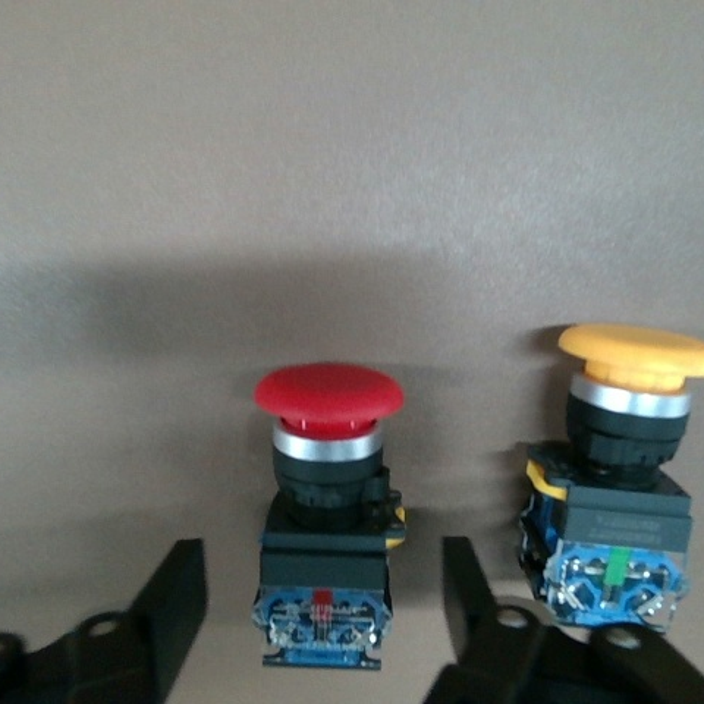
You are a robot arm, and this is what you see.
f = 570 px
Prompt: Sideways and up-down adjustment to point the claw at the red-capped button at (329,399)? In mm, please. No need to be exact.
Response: Right: 3 mm; up: 51 mm

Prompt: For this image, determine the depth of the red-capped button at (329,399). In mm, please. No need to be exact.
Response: 140 mm

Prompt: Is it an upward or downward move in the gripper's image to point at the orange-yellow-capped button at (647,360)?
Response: Up

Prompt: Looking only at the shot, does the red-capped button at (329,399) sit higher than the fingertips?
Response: Yes

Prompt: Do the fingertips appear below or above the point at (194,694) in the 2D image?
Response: Above

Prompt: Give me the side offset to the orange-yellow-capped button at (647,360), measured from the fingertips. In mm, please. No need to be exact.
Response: Right: 80 mm

